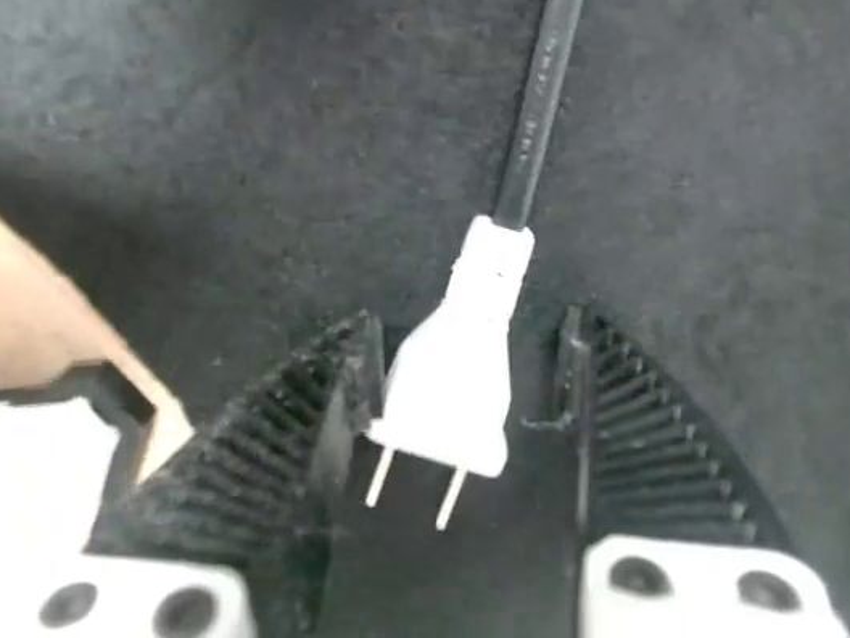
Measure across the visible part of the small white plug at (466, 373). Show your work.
Physical size ≈ 2.0 cm
Endpoints: (398, 350), (509, 388)
Size in pixels = √((509 − 398)² + (388 − 350)²) = 117 px
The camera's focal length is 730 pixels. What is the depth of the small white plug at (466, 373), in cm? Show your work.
Distance from the camera = focal length × physical size ÷ size in pixels = 730 × 2.0 ÷ 117 = 12.5 cm
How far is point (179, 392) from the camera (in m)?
0.133
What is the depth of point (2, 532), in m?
0.128
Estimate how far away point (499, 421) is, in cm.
12.1
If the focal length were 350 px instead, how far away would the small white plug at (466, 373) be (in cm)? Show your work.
Distance from the camera = focal length × physical size ÷ size in pixels = 350 × 2.0 ÷ 117 = 6.0 cm
